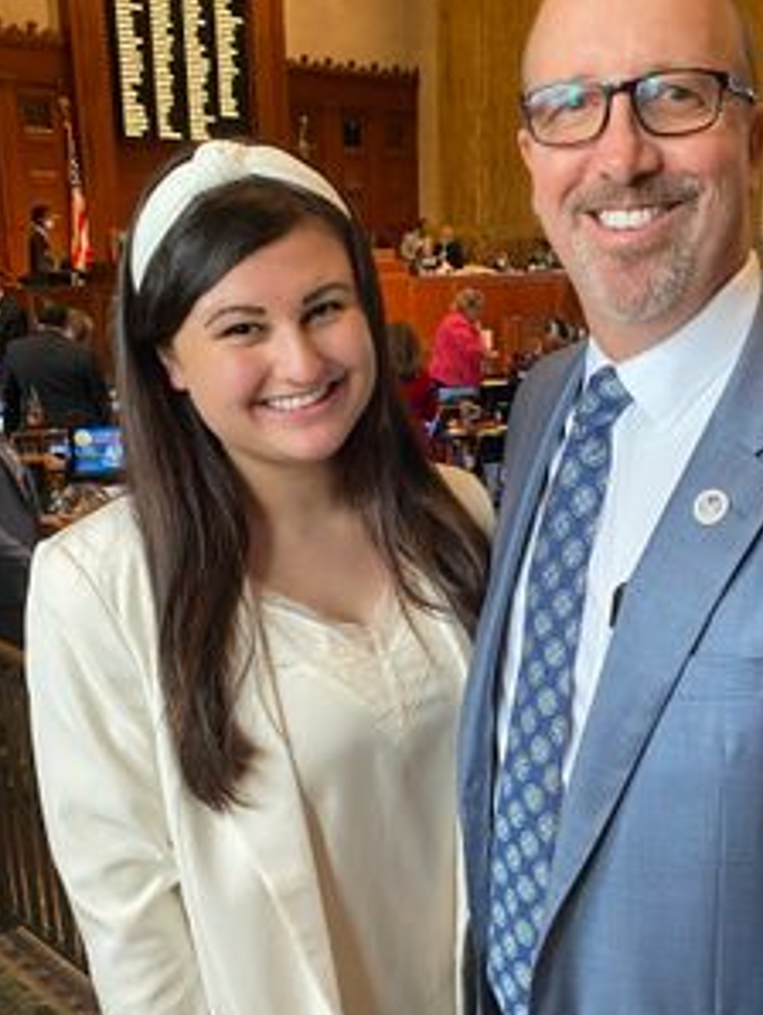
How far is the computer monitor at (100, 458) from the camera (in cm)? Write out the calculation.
Opposite edges: (98, 427), (98, 482)
Actual size ≈ 26.4 cm
Size in the image = 482 - 427 = 55 px
Focal length ≈ 1200 px
Distance = focal length × actual size / size in the image = 1200 × 26.4 / 55 = 576.0 cm
